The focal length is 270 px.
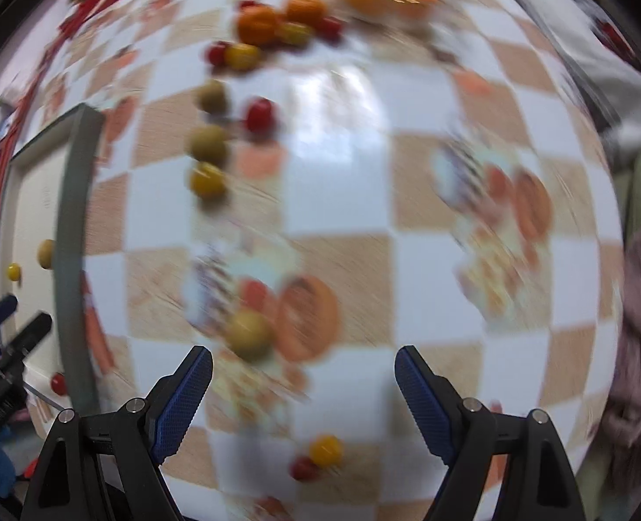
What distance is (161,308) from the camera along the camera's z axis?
161 millimetres

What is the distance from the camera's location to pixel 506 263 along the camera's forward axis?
0.14 metres

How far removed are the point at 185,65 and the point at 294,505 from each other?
38.4cm

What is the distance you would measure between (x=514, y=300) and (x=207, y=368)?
185mm

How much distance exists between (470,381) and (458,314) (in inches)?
1.86

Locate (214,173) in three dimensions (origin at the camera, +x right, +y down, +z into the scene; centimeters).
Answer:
(-6.2, -5.3, 14.6)

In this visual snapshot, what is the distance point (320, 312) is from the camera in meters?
0.15

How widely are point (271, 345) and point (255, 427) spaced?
0.06 metres

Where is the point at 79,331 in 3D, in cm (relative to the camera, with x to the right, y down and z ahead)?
(-21.0, 5.9, 15.8)

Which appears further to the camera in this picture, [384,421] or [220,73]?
[220,73]

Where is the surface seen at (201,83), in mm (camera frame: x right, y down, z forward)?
(-93, -146, 168)

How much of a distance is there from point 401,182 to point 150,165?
180 mm

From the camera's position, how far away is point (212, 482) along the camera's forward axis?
0.15 meters

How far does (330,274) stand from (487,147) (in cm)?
14.3

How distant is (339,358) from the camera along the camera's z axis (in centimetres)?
15.1

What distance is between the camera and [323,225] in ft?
0.51

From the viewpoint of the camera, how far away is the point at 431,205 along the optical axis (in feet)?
0.50

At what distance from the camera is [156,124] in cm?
16.9

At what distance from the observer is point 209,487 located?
151 millimetres

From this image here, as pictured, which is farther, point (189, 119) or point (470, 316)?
point (189, 119)
